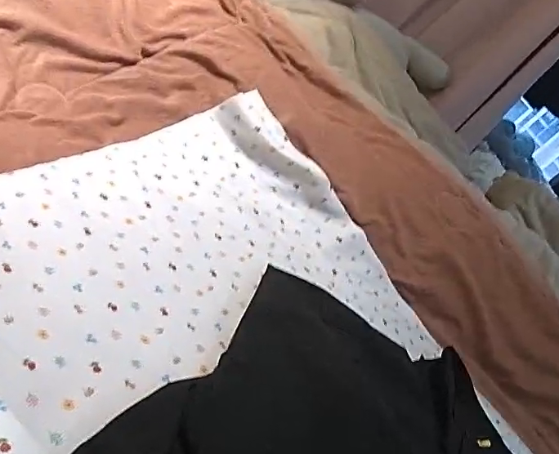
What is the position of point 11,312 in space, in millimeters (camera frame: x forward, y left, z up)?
(264, 156, -43)

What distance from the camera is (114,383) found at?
0.28 m

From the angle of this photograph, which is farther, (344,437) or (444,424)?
(444,424)

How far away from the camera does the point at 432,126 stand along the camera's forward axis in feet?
3.62

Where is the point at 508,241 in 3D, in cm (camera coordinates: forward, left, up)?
(74.0, -35.7, -0.8)

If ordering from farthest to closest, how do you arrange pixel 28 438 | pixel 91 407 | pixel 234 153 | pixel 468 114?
pixel 468 114 → pixel 234 153 → pixel 91 407 → pixel 28 438

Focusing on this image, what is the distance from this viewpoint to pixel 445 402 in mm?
497

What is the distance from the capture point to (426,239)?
2.251 ft

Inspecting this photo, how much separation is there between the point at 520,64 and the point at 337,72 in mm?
797

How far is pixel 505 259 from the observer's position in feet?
2.36

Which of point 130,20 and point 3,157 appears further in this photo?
point 130,20

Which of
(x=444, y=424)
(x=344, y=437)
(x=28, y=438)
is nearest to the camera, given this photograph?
(x=28, y=438)

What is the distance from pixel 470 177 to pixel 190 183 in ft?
2.82

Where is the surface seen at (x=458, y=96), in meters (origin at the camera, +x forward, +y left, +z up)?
(1.370, -0.504, 0.395)

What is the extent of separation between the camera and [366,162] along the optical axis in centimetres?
68.9

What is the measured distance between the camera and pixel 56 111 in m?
0.45

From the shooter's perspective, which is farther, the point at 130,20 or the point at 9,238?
the point at 130,20

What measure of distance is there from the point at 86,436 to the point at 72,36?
427 millimetres

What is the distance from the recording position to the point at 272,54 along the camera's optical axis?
0.71m

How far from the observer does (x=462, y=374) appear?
554mm

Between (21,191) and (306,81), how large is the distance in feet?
1.57

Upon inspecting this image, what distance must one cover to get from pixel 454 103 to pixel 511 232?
2.379 ft

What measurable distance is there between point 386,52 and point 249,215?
0.68 meters
